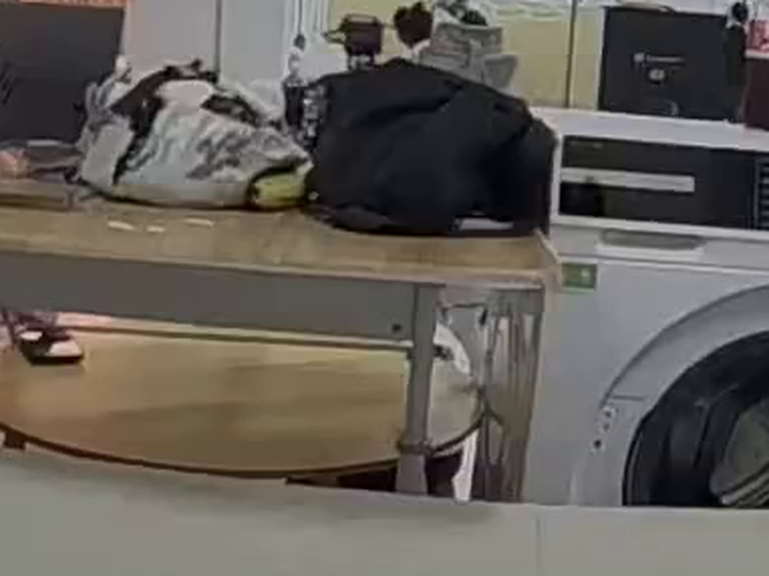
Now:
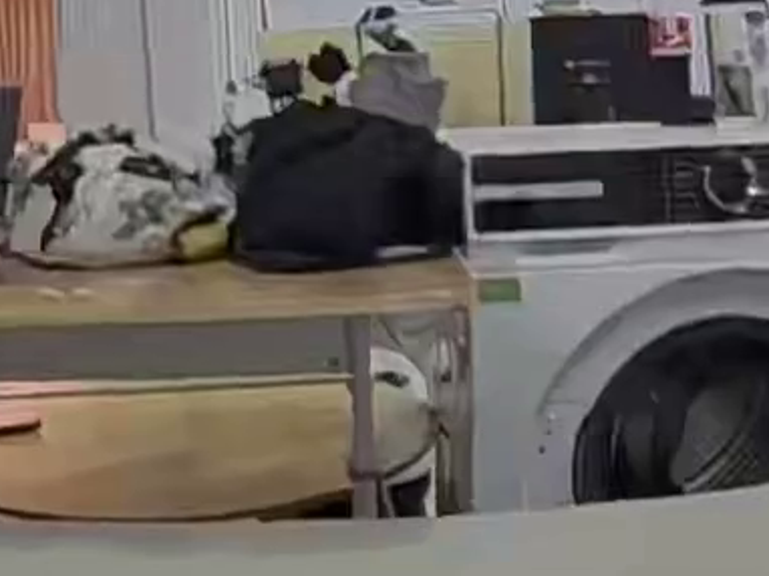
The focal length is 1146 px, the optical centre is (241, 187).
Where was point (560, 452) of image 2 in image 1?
[616, 448]
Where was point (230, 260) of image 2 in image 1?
[305, 213]
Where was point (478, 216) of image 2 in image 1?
[562, 198]
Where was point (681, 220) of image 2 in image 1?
[766, 227]
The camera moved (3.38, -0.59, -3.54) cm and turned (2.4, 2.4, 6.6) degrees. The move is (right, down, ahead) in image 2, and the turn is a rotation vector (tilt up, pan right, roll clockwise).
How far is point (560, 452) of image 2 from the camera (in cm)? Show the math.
Same point in image 1: (616, 448)
Lens distortion: too large to triangulate
Depth ~ 122.4 cm
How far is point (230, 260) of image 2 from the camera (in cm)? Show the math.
Same point in image 1: (305, 213)
Lens distortion: small
With the camera's turn undone = (305, 213) rotated by (-2.4, -2.4, -6.6) degrees = (262, 256)
Disparity in x = 262 - 230 = 32 px
Pixels from centre = 262 - 241 = 21 px
Depth = (focal length * move right - pixels from centre * move ahead) / disparity = (1146 * 3.38 - 21 * (-3.54)) / 32 = (3873.48 - (-74.34)) / 32 = 3947.82 / 32 = 123.4 cm
